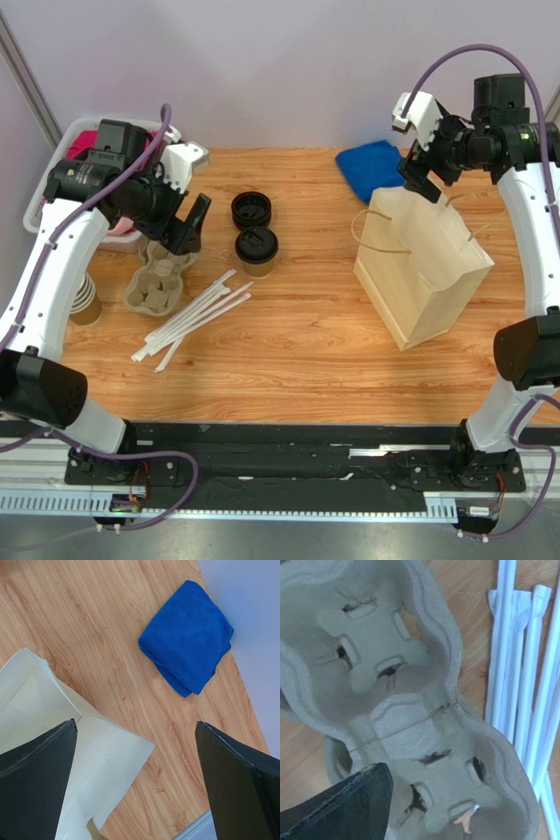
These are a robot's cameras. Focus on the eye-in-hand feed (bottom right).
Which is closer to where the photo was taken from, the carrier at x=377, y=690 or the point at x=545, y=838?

the carrier at x=377, y=690

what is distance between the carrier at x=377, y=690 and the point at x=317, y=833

22.0 cm

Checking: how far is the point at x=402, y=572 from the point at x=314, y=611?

6.2 cm

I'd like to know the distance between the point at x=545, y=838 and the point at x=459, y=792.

11.4 cm

